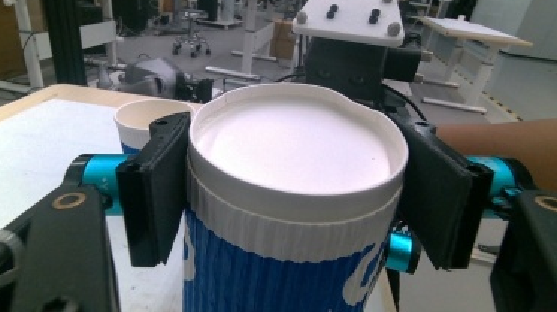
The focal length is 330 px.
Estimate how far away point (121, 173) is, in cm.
7.1
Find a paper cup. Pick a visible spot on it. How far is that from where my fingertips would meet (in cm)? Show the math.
Where the fingertips would meet: at (286, 153), depth: about 11.4 cm
Paper cup: at (299, 154), depth: about 8.6 cm
Forward = object depth - fingertip depth = 8.6 - 11.4 = -2.8 cm
Right of the fingertips: about 0.1 cm
Down from the fingertips: about -0.2 cm
Distance = sqrt(forward^2 + right^2 + down^2) = sqrt((-2.8)^2 + 0.1^2 + (-0.2)^2) = 2.8 cm
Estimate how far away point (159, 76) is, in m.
1.879
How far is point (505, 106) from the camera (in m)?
2.716
